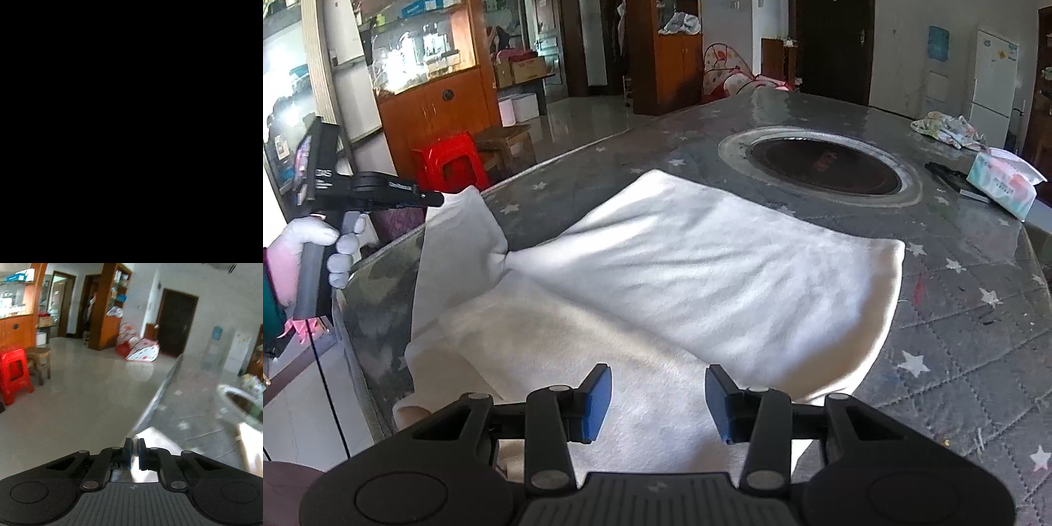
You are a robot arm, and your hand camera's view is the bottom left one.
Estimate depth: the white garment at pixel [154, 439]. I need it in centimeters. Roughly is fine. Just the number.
20
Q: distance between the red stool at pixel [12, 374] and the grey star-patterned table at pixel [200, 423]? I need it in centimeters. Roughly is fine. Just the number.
157
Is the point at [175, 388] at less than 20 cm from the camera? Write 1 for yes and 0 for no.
0
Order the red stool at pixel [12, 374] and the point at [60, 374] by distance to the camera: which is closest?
red stool at pixel [12, 374]
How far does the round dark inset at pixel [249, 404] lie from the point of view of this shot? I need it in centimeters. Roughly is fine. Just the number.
46
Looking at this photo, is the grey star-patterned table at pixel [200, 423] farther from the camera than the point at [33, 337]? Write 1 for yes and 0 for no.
0
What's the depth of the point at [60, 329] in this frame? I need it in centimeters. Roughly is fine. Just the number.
390
